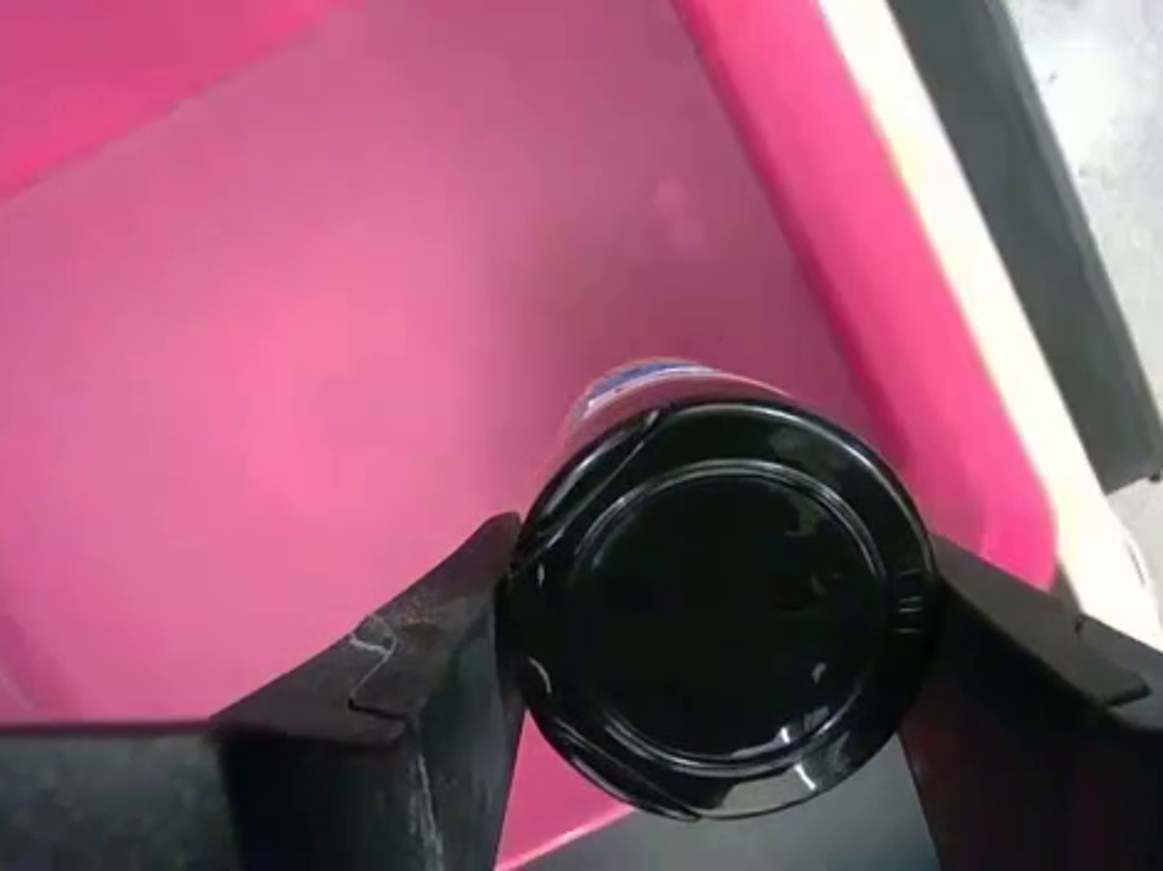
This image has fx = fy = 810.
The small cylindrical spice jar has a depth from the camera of 8.6 cm.
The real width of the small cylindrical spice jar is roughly 4.5 cm.
